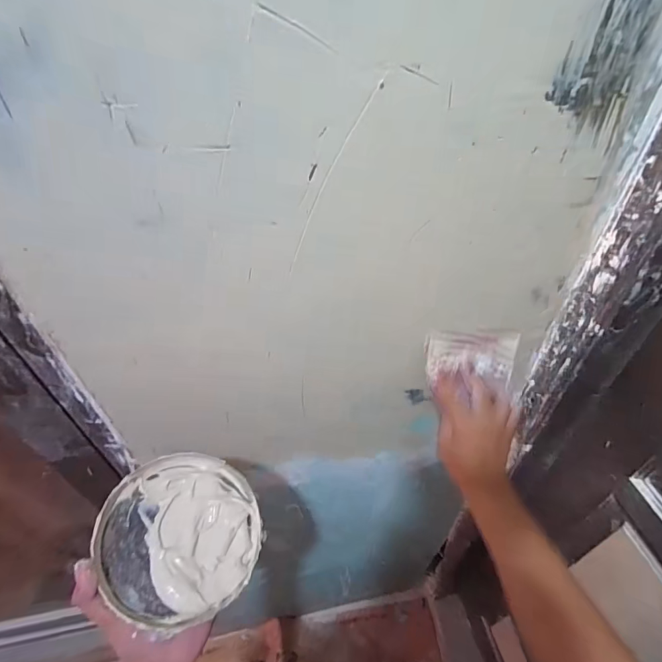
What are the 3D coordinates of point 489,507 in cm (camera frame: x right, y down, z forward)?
(18.3, 20.4, 44.1)

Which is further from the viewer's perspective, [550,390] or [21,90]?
[550,390]

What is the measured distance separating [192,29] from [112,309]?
25.1cm

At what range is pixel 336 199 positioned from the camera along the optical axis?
338 mm

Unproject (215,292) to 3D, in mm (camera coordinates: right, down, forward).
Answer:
(-113, -37, 383)

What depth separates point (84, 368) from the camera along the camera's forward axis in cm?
40.9

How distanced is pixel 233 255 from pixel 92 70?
15.6 cm

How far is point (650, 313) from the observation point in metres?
0.436

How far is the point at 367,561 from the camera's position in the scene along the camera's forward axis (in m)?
1.023

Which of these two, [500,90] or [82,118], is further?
[500,90]

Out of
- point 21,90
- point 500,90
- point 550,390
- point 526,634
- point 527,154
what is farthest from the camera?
point 550,390

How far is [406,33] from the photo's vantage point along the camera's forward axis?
10.59 inches

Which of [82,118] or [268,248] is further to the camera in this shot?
[268,248]

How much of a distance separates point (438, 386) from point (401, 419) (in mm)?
144

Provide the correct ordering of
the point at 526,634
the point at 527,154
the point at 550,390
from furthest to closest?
the point at 550,390
the point at 526,634
the point at 527,154

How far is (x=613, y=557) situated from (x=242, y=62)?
81.7cm

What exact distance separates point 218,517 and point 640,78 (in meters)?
0.543

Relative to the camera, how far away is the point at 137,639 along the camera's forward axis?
323 mm

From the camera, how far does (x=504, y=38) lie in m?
0.281

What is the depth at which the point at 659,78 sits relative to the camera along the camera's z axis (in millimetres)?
314

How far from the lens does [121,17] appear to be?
24.0cm

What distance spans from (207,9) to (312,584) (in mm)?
1227

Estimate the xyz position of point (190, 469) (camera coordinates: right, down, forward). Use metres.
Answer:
(-0.153, 0.151, 0.424)
